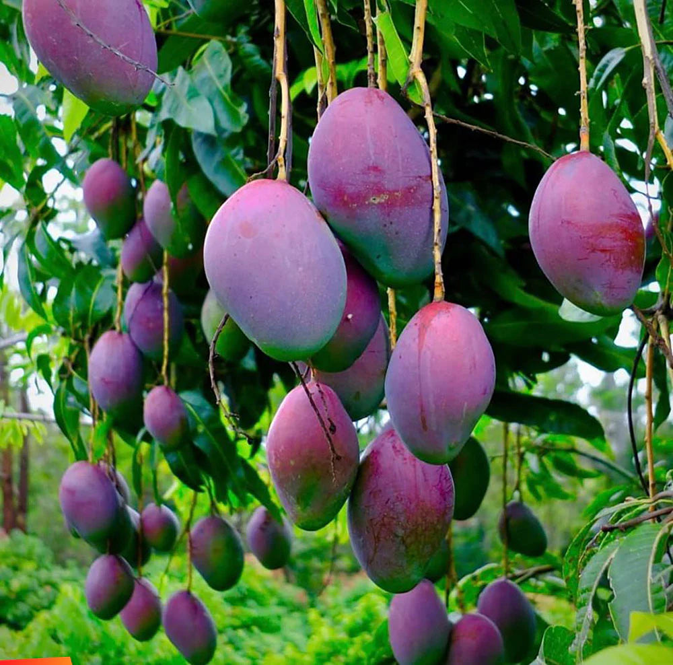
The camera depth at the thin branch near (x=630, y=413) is 116 cm.
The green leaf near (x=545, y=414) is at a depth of 141 cm.
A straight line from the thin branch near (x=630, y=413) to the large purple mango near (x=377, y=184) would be 42 cm long.
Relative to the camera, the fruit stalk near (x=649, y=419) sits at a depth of 96 cm.
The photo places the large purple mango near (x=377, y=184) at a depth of 83 cm.
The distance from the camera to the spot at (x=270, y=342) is 80 cm.
